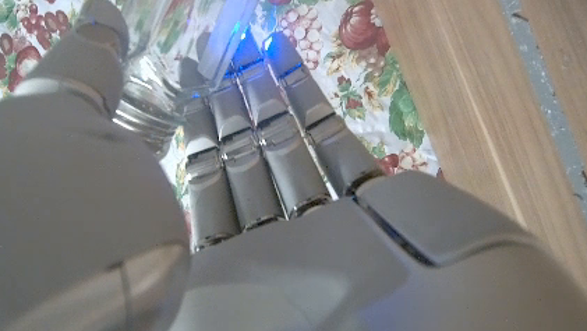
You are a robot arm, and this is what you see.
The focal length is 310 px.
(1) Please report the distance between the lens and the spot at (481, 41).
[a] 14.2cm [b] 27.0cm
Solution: b
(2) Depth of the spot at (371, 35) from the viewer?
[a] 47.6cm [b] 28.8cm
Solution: a
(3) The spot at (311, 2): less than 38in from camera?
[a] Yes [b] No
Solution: a
